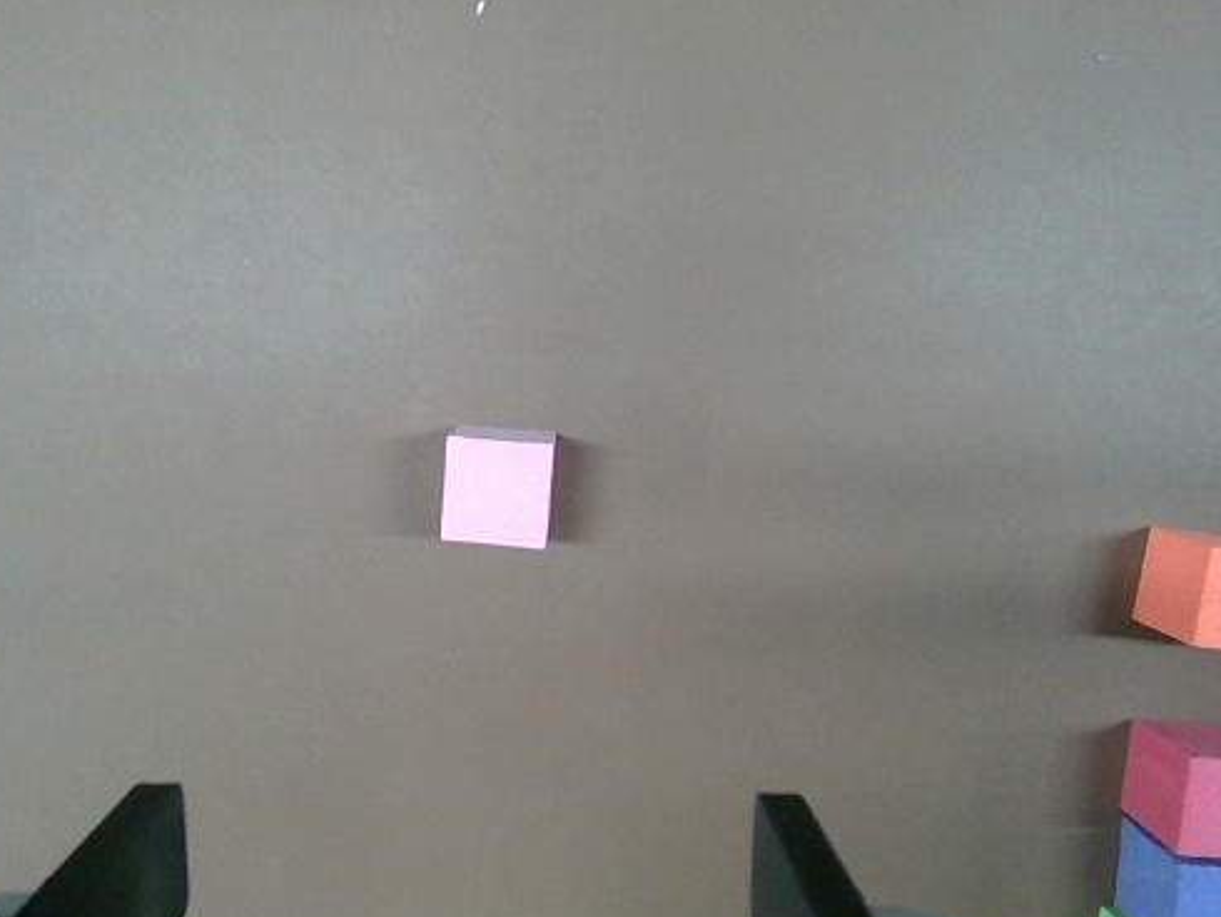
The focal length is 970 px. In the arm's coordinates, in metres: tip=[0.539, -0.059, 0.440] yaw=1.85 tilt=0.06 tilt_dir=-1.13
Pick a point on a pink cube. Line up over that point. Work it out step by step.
Pink cube: at (499, 469)
Spot straight below the gripper: (556, 508)
Offset right in the picture: about -0.030 m
Offset up in the picture: about 0.031 m
Picture right, in the arm's axes = (cos(yaw), sin(yaw)) = (cos(1.85), sin(1.85)) = (-0.276, 0.961)
Picture up, in the arm's axes = (-sin(yaw), cos(yaw)) = (-0.961, -0.276)
Move = offset right * picture right + offset up * picture up = -0.030 * (-0.276, 0.961) + 0.031 * (-0.961, -0.276) = (-0.022, -0.037) m
Target = tip + move = (0.539, -0.059) + (-0.022, -0.037) = (0.517, -0.096) m
Distance to move = sqrt((-0.022)^2 + (-0.037)^2) = 0.043 m
Already lined up (within 0.02 m)? 0.043 >= 0.02, so no
